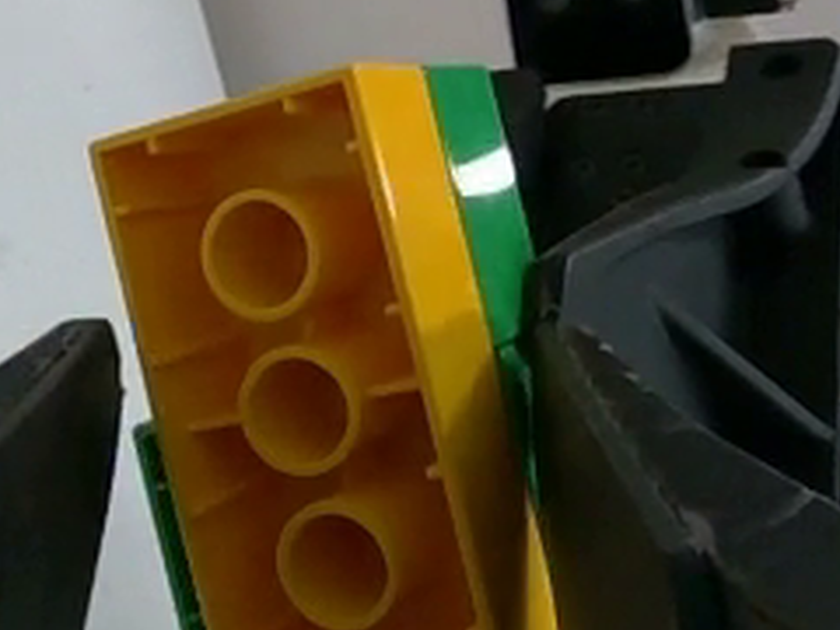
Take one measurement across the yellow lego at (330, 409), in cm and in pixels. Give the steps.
Actual span: about 3.6 cm
Endpoints: (163, 449), (493, 372)
Span in the image = sqrt((493 - 163)^2 + (449 - 372)^2) = 339 px
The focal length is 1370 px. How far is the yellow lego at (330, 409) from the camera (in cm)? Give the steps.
Depth = focal length * actual span / span in the image = 1370 * 3.6 / 339 = 14.5 cm
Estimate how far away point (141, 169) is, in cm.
14.3
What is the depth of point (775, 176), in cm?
22.0
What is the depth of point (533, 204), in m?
0.267
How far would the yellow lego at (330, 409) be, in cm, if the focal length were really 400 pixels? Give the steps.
Depth = focal length * actual span / span in the image = 400 * 3.6 / 339 = 4.2 cm
